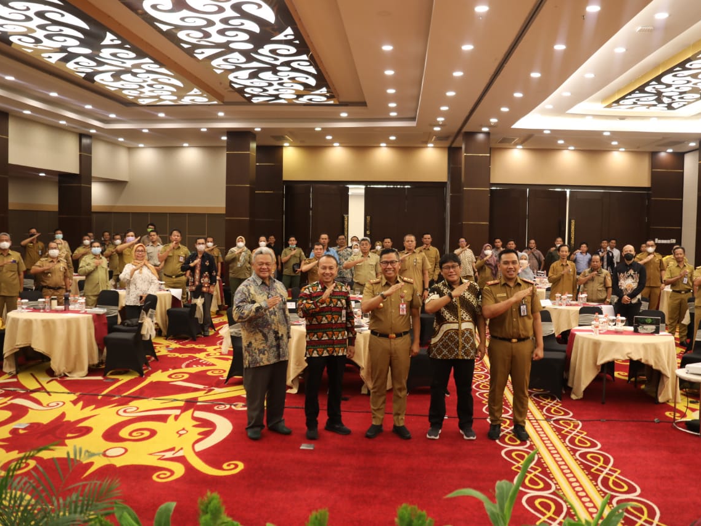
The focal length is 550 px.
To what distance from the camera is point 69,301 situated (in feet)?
25.0

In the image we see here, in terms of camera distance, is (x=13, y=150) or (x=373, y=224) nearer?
(x=13, y=150)

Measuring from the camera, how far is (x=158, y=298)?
31.3 ft

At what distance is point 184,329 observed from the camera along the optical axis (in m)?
9.33

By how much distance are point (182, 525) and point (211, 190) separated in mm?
15922

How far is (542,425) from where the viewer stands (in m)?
5.28

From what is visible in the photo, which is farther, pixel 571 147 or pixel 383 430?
pixel 571 147

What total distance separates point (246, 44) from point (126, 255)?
5.95 meters

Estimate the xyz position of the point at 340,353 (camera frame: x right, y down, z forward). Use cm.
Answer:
(-9, 78, 477)

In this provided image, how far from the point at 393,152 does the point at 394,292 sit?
12.7 m

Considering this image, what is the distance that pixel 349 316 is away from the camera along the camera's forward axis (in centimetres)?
487

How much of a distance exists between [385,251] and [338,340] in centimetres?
89

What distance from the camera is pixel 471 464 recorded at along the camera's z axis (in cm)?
429

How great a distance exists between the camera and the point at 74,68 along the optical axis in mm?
10211

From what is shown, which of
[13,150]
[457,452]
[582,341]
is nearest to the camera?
[457,452]

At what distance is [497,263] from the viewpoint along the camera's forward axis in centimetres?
1124

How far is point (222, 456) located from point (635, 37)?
771 centimetres

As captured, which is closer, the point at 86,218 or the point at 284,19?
the point at 284,19

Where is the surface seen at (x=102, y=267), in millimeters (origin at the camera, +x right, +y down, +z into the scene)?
(-3830, 67, 8658)

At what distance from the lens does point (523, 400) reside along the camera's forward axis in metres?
4.80

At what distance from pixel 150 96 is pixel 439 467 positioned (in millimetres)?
10559

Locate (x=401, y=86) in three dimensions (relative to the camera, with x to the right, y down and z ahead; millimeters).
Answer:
(958, -3343, 10441)

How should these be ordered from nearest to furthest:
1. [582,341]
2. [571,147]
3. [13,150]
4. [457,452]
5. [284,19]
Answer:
[457,452]
[582,341]
[284,19]
[13,150]
[571,147]
